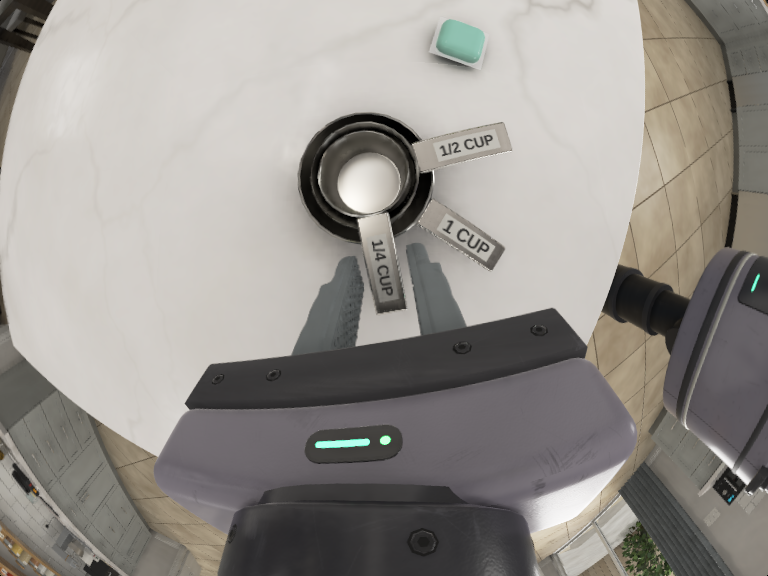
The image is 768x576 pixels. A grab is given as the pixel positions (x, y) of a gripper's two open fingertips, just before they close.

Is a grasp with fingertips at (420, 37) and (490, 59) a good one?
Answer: Yes

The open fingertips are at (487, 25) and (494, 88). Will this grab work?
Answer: No

